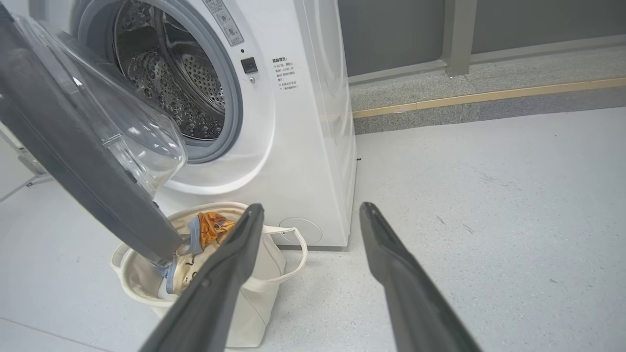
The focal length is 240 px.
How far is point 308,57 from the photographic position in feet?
1.203

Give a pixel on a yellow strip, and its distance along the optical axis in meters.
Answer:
(489,98), 0.904 meters

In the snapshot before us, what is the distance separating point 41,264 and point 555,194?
1783 mm

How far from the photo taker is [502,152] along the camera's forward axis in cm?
78.3

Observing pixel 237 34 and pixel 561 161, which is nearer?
pixel 237 34

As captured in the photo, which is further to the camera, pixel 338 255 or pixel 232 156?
pixel 338 255

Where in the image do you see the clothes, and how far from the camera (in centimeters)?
(212, 227), 50.9 centimeters

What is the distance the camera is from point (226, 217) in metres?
0.577

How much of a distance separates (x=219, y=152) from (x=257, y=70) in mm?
209

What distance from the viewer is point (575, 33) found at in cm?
94.2

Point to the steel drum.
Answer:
[166, 82]

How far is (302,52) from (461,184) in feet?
2.061

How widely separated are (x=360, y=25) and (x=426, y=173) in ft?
2.516

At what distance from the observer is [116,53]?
0.456 meters

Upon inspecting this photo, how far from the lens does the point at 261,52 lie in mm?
376

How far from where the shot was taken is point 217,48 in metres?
0.383

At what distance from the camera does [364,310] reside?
503 mm

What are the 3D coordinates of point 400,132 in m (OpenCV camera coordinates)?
(0.384, -0.182, 1.039)

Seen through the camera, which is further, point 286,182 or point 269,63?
point 286,182

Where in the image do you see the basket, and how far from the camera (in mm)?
[132,274], 489 mm

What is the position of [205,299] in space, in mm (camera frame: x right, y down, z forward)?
(-28, 33, 64)
